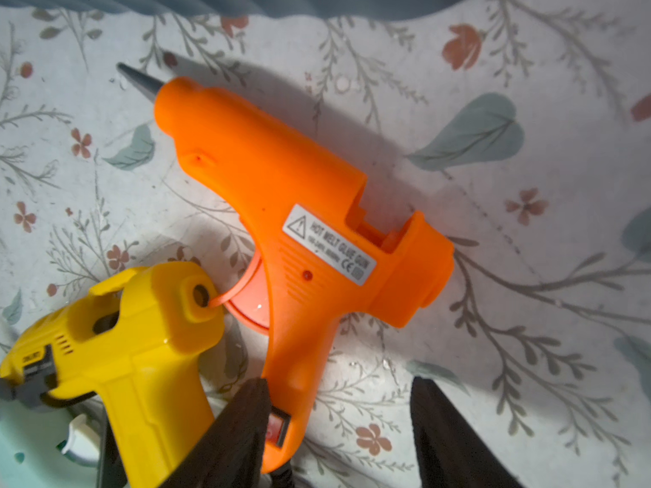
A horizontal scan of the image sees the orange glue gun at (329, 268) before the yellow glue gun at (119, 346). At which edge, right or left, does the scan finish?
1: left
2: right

1

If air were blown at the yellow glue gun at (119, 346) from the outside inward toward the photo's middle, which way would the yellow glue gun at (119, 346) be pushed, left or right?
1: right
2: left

1

